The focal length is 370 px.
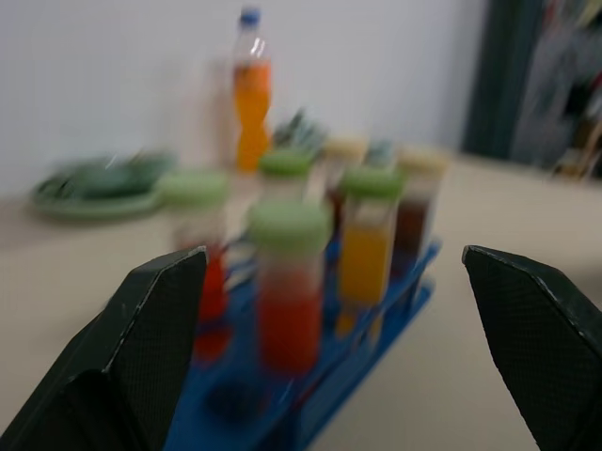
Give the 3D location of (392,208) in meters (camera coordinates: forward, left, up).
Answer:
(0.185, -0.045, 0.010)

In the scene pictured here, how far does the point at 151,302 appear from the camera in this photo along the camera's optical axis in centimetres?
6.8

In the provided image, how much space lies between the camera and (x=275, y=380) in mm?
161

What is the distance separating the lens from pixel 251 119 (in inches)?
24.07

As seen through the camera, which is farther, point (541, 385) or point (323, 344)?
point (323, 344)

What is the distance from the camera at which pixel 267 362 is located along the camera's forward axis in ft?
0.546

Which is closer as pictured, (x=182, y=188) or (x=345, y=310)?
(x=182, y=188)

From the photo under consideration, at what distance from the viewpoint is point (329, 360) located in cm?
17.1

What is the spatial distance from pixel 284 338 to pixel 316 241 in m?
0.047

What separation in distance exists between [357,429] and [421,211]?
0.455 ft

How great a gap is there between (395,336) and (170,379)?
202mm

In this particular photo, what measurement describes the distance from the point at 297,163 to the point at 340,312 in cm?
8.8

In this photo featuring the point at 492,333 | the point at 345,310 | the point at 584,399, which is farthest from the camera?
the point at 345,310

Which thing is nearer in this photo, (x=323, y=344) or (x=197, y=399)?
(x=197, y=399)

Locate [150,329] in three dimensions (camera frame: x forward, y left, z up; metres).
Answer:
(0.066, 0.027, -0.018)

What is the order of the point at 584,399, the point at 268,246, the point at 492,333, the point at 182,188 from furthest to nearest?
the point at 182,188, the point at 268,246, the point at 492,333, the point at 584,399

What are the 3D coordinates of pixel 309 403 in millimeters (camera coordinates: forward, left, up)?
(162, -3, -77)

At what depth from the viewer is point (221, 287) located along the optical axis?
0.194 m

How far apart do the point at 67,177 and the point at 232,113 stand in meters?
0.317

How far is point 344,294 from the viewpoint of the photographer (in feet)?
0.719

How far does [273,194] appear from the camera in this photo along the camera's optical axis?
0.220m

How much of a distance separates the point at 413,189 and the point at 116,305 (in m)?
0.211

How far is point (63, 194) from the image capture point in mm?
456
